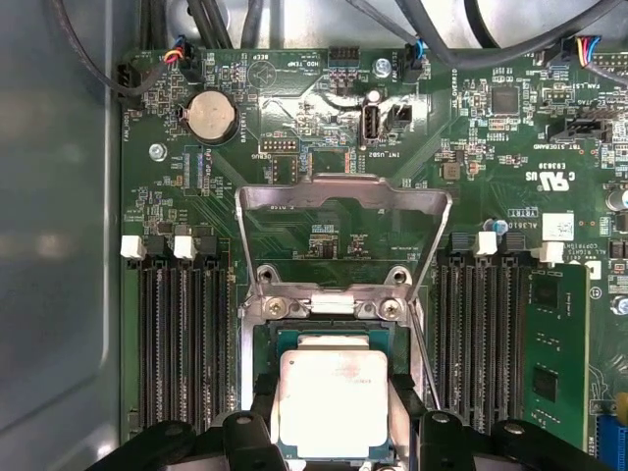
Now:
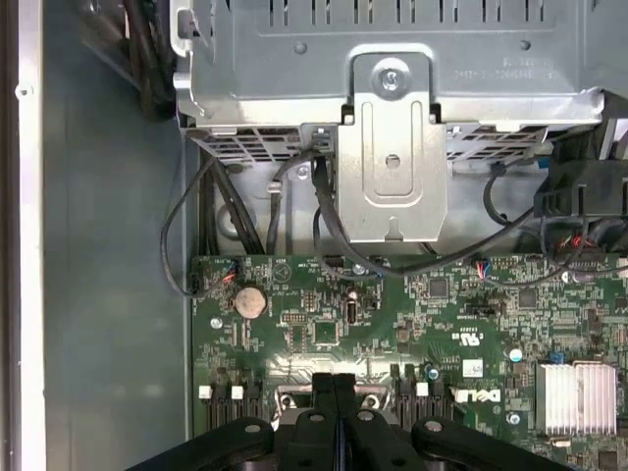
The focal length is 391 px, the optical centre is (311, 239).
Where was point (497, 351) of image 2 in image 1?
[596, 201]
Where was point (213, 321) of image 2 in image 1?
[153, 148]
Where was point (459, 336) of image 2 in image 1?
[537, 176]
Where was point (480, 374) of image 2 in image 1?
[570, 236]
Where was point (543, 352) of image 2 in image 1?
out of view
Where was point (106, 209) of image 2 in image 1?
out of view
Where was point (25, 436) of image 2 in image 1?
out of view
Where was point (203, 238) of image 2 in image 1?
[146, 38]
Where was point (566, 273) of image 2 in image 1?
out of view
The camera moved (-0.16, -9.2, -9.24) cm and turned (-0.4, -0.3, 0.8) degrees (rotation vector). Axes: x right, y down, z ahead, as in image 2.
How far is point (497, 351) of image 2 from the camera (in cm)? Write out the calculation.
Match in image 1: (596, 201)
Lens distortion: small
With the camera's turn undone = (596, 201) rotated by (0.4, 0.3, -0.8) degrees = (599, 194)
Disparity in y = 194 - 351 = -157 px
Pixels from centre = 194 - 239 = -45 px
Depth = (focal length * move down - pixels from centre * move ahead) / disparity = (391 * (-9.2) - (-45) * (-9.24)) / (-157) = (-3597.2 - 415.8) / (-157) = -4013 / (-157) = 25.6 cm
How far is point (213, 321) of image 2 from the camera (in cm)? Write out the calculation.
Match in image 1: (153, 148)
Lens distortion: small
With the camera's turn undone = (153, 148) rotated by (0.4, 0.3, -0.8) degrees = (154, 148)
Disparity in y = 148 - 321 = -173 px
Pixels from centre = 148 - 239 = -91 px
Depth = (focal length * move down - pixels from centre * move ahead) / disparity = (391 * (-9.2) - (-91) * (-9.24)) / (-173) = (-3597.2 - 840.84) / (-173) = -4438.04 / (-173) = 25.7 cm
